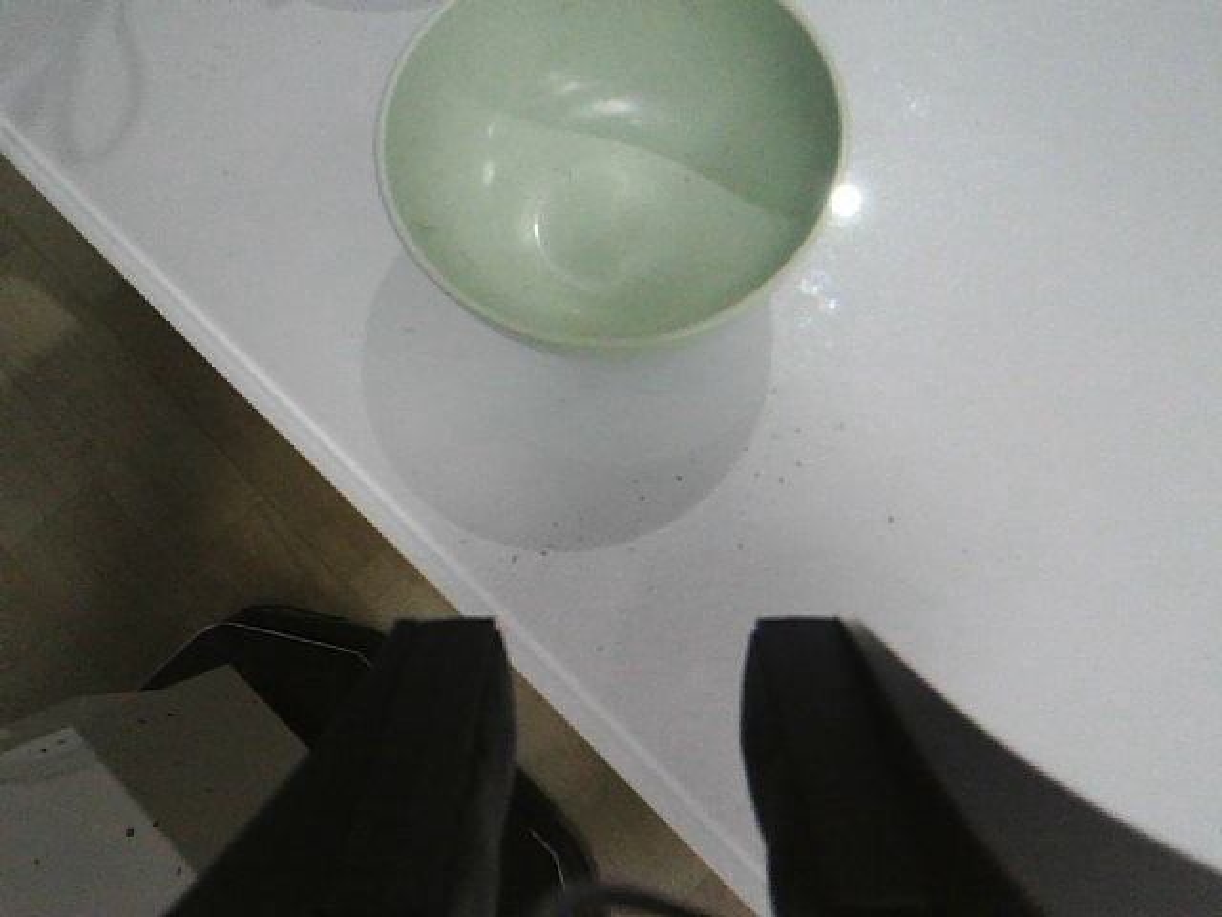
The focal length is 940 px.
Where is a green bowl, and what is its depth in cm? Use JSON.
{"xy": [604, 170], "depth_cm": 31.9}
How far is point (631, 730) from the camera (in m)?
0.279
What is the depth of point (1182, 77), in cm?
33.8
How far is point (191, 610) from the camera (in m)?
1.157
